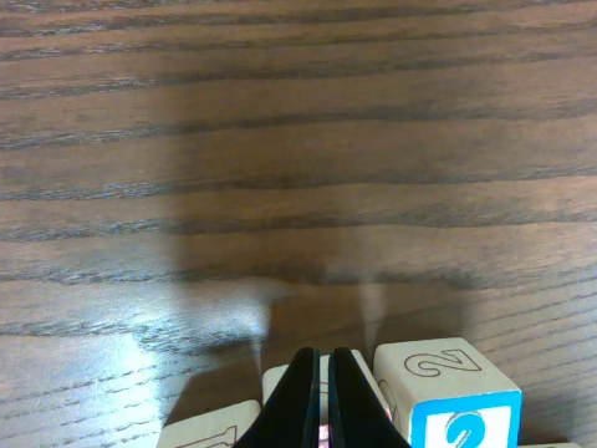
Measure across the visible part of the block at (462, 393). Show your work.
Physical span ≈ 3.5 cm
Edge pixels: (383, 393), (521, 393)
Span in pixels = 521 - 383 = 138 px
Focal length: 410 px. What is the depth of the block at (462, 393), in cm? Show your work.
Distance from the camera = focal length · physical span / span in pixels = 410 · 3.5 / 138 = 10.4 cm
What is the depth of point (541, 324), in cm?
13.4
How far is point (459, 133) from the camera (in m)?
0.12
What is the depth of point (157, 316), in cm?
11.1
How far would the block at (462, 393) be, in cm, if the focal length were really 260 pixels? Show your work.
Distance from the camera = focal length · physical span / span in pixels = 260 · 3.5 / 138 = 6.6 cm
